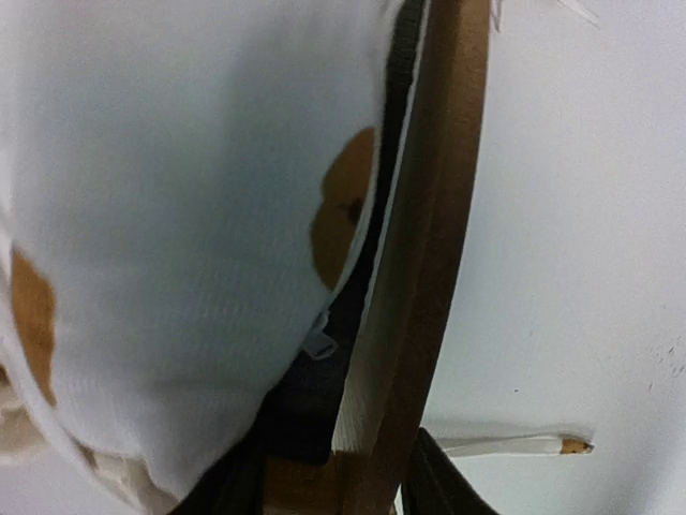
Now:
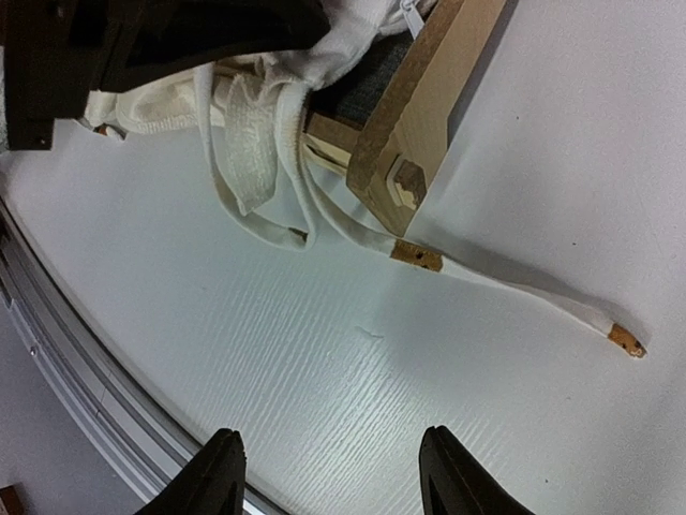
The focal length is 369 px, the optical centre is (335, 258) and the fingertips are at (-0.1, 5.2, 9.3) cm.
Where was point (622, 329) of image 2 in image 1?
[570, 441]
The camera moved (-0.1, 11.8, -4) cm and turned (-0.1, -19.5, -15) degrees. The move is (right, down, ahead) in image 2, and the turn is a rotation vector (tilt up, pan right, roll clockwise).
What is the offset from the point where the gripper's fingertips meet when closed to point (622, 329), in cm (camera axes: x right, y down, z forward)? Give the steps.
In image 1: (570, 441)
Lens distortion: too large to triangulate
Estimated depth ≈ 16.7 cm
Right of the camera ≈ 16.7 cm
Down from the camera ≈ 4.2 cm
Offset = (right, down, depth) - fingertips = (16.7, 4.2, 16.7) - (-0.1, 5.2, 9.3) = (16.8, -1.0, 7.4) cm
Would closing now pinch that exact spot? no
